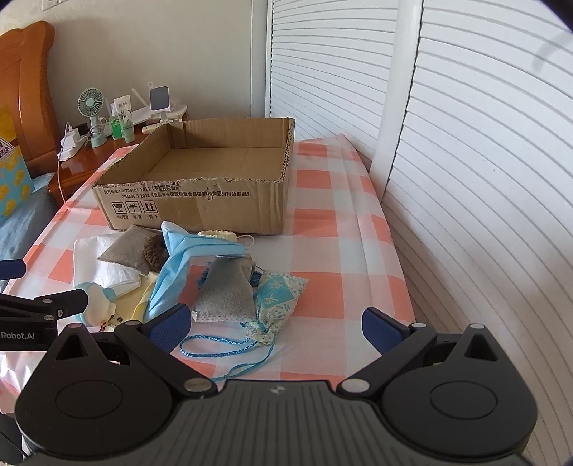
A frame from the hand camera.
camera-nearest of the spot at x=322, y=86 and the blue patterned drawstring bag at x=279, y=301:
The blue patterned drawstring bag at x=279, y=301
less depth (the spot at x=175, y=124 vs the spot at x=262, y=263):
The spot at x=262, y=263
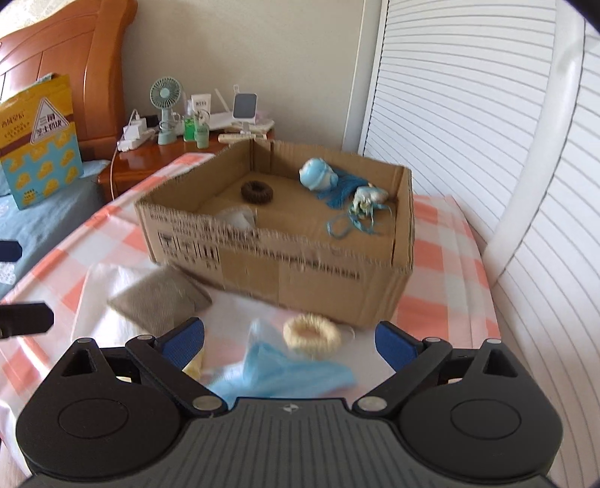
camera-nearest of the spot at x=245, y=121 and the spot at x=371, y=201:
The spot at x=371, y=201
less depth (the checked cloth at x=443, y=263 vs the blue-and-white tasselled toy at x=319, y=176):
The checked cloth
